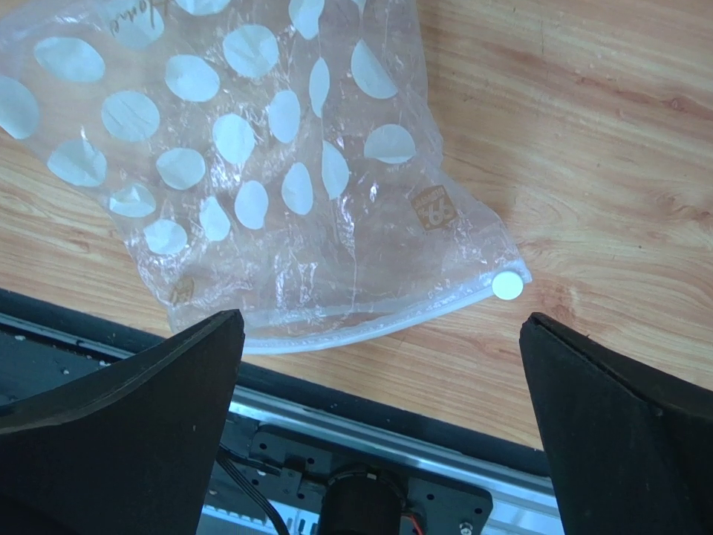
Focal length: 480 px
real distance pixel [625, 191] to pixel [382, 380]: 21.1 centimetres
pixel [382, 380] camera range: 36.2 centimetres
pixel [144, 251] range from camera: 33.4 centimetres
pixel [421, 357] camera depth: 35.0 centimetres
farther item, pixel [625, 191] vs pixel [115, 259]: pixel [115, 259]
